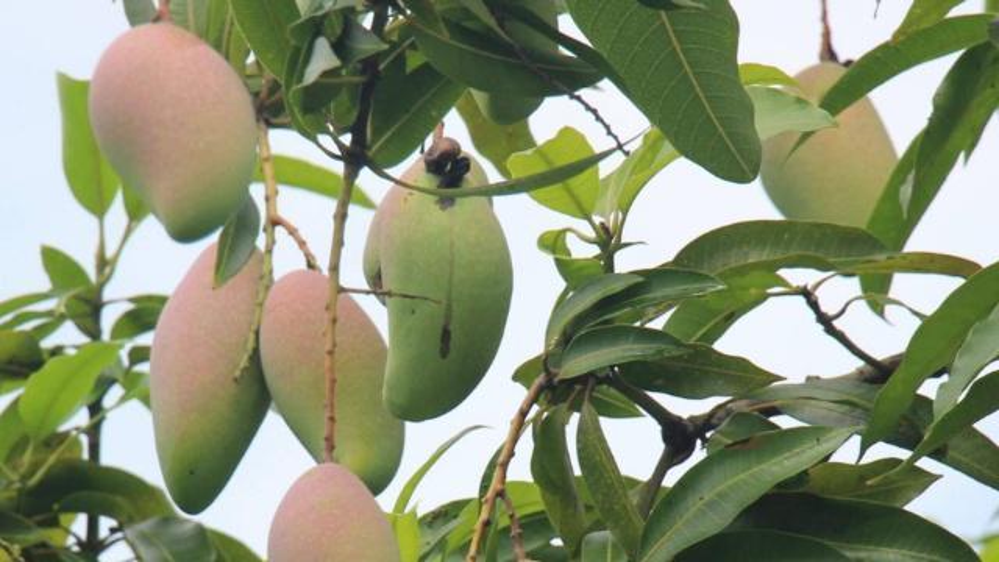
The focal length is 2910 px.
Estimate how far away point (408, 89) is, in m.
1.411
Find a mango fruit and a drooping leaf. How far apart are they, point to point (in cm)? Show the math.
Mango fruit: pixel (206, 381), depth ≈ 137.8 cm
Drooping leaf: pixel (778, 247), depth ≈ 149.0 cm
Difference across the image ≈ 28.8 cm
Depth difference = 149.0 − 137.8 = 11.2 cm
Total distance = √(difference across the image² + depth difference²) = √(28.8² + 11.2²) = 30.9 cm
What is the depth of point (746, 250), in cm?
149.6
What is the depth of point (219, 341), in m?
1.396
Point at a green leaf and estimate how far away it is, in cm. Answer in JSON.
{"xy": [520, 181], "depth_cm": 131.9}
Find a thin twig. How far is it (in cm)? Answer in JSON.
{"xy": [839, 331], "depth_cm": 150.7}
